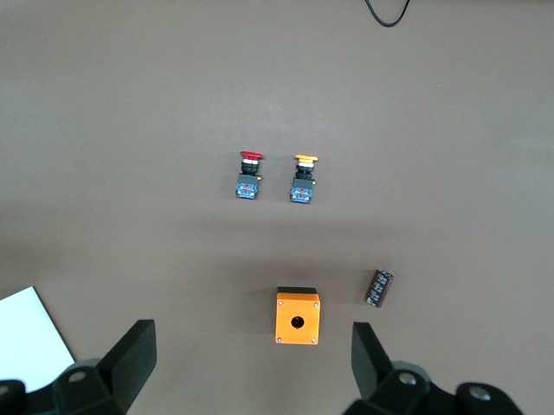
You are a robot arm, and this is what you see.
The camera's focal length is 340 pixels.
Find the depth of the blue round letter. No blue round letter in view, so I can't say.
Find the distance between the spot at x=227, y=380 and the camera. Estimated at 64cm.
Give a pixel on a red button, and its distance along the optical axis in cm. x=248, y=175, 56cm
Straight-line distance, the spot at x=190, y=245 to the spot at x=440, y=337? Just about 50cm.
